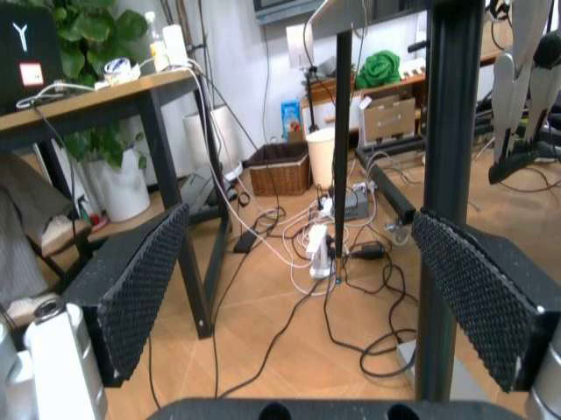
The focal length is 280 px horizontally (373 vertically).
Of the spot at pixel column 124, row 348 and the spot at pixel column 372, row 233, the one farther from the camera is the spot at pixel column 372, row 233.
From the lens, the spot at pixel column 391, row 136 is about 2.12 metres away.
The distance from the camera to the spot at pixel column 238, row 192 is 2.21 metres.
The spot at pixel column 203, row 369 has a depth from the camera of 0.99 metres.
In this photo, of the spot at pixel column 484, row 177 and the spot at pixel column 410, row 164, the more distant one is the spot at pixel column 410, row 164.
